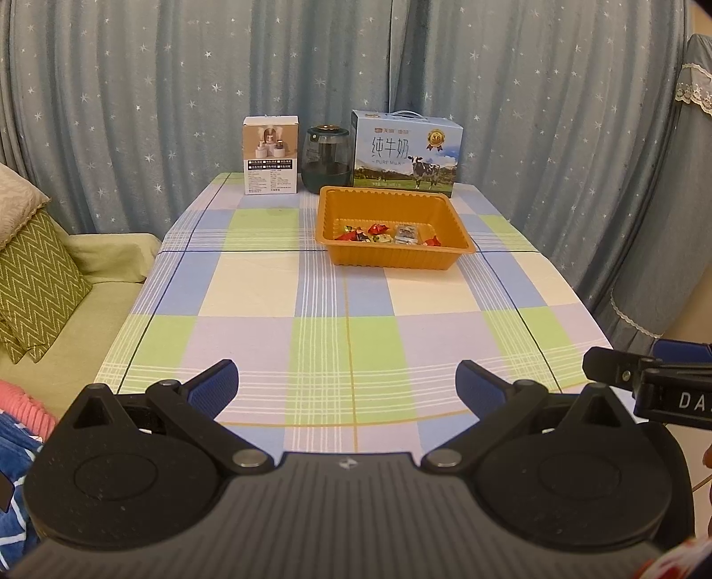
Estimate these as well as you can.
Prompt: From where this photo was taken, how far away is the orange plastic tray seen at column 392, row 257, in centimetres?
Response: 56.0

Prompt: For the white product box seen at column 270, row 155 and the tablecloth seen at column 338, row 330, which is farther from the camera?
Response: white product box

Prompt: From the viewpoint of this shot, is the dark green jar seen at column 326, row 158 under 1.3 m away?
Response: Yes

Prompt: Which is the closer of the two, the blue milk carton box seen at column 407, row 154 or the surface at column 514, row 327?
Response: surface at column 514, row 327

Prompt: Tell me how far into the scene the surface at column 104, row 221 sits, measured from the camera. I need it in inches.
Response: 39.8

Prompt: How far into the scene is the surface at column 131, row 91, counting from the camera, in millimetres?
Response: 737

